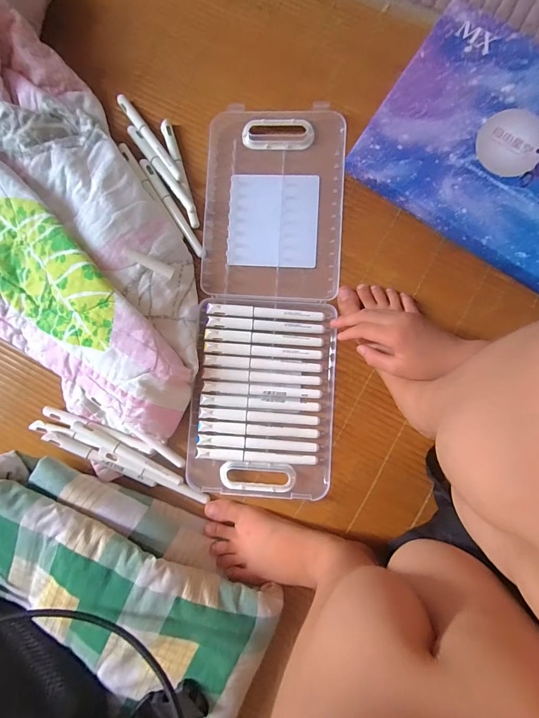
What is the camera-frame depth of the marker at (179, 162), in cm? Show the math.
Edge pixels: (163, 119), (199, 228)
Actual span across the line of sight: about 13.3 cm
Apparent span = sqrt((199 - 163)^2 + (228 - 119)^2) = 115 px
Focal length: about 340 px
Distance from the camera = focal length * actual span / apparent span = 340 * 13.3 / 115 = 39.3 cm
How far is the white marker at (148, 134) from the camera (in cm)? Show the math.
Edge pixels: (118, 95), (181, 181)
Actual span across the line of sight: about 12.4 cm
Apparent span = sqrt((181 - 118)^2 + (181 - 95)^2) = 107 px
Distance from the camera = focal length * actual span / apparent span = 340 * 12.4 / 107 = 39.4 cm
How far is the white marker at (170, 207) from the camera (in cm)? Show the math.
Edge pixels: (141, 159), (202, 255)
Actual span across the line of sight: about 13.1 cm
Apparent span = sqrt((202 - 141)^2 + (255 - 159)^2) = 114 px
Distance from the camera = focal length * actual span / apparent span = 340 * 13.1 / 114 = 39.1 cm
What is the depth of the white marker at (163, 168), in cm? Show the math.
Edge pixels: (128, 126), (194, 209)
Actual span across the line of sight: about 12.2 cm
Apparent span = sqrt((194 - 128)^2 + (209 - 126)^2) = 106 px
Distance from the camera = focal length * actual span / apparent span = 340 * 12.2 / 106 = 39.1 cm
